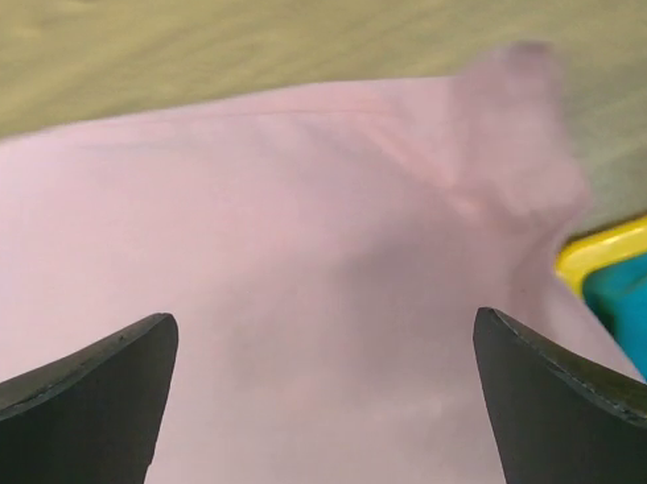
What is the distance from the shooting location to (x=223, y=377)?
29.5 centimetres

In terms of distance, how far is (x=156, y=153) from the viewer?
30.4cm

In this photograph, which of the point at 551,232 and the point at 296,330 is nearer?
the point at 551,232

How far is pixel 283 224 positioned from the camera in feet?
0.938

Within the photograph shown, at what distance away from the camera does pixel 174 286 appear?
0.991 feet

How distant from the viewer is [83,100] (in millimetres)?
315

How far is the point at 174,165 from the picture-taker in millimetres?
301

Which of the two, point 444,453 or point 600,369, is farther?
point 444,453

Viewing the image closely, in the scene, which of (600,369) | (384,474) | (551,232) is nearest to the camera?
(600,369)

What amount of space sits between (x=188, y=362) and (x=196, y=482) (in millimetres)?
70

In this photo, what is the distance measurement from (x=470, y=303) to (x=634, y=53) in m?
0.143

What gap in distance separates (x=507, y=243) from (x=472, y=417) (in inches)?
3.57

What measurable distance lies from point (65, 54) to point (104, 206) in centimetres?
9.5

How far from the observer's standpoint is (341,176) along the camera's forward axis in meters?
0.278

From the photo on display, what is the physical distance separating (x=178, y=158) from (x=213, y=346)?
108 mm

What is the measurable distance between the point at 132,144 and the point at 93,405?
0.235 meters

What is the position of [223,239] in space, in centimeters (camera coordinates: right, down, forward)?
(-5.5, -0.1, 29.4)

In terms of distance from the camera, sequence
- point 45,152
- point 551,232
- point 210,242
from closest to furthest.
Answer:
point 551,232 < point 210,242 < point 45,152

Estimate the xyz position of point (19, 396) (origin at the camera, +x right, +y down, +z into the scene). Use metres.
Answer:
(-0.050, 0.026, 0.087)

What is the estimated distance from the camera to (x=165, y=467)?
30.5 cm

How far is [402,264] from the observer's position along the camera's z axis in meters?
0.270

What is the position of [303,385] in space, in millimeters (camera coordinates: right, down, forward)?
(-11, 79, 284)
